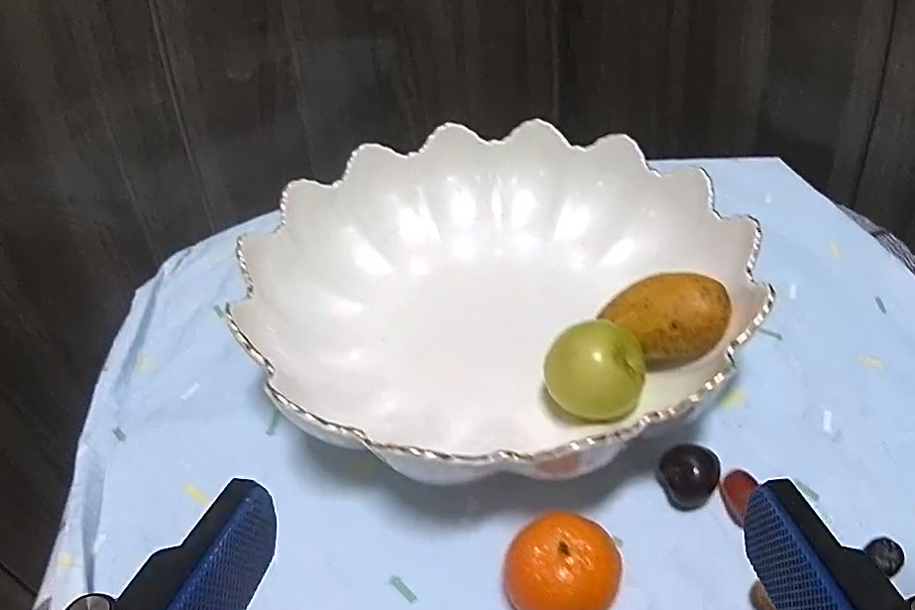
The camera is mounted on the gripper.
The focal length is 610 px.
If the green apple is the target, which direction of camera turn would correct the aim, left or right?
Right

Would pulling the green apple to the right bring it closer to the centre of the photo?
No

